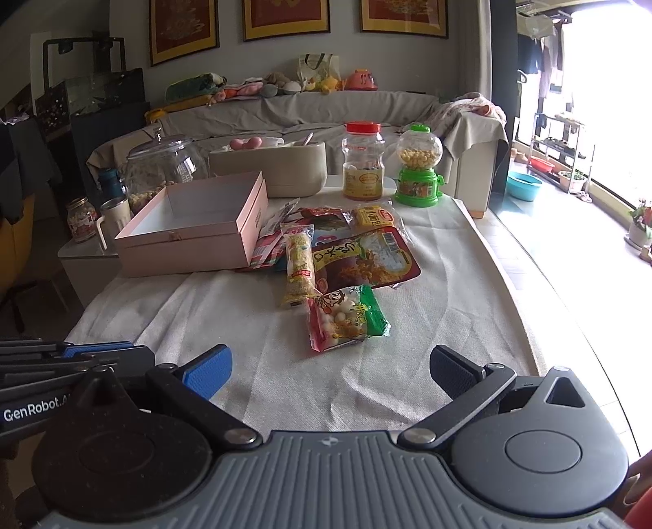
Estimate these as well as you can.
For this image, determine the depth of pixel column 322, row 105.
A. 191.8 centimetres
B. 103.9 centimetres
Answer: A
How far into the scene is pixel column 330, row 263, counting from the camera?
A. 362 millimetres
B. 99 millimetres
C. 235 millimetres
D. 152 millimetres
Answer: A
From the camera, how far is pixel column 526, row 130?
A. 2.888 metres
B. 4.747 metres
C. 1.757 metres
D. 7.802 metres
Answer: A
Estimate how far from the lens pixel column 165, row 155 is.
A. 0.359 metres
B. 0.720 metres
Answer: B
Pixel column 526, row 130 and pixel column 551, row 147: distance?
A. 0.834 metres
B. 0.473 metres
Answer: B
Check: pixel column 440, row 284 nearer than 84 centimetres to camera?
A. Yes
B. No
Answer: A
